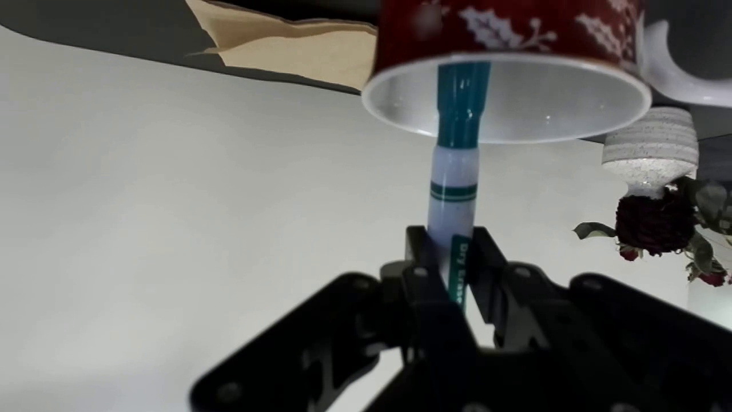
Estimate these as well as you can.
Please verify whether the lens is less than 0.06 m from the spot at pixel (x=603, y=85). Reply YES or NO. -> NO.
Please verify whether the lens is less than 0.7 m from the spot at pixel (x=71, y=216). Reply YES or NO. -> YES.
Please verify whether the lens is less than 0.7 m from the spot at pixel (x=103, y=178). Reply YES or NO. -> YES.
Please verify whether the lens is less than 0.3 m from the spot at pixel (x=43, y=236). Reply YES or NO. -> NO.
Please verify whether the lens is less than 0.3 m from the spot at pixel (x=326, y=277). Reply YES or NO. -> NO.
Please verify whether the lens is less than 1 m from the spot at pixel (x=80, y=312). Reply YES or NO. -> YES.
